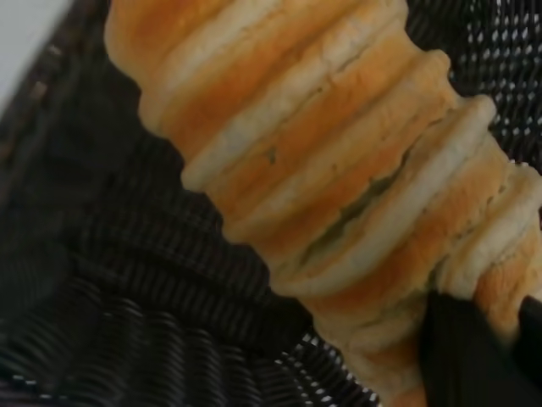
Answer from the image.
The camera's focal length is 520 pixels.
depth at pixel (4, 290) (cm): 26
depth at pixel (14, 54) (cm): 26
distance from pixel (4, 290) to pixel (14, 54) (cm): 12
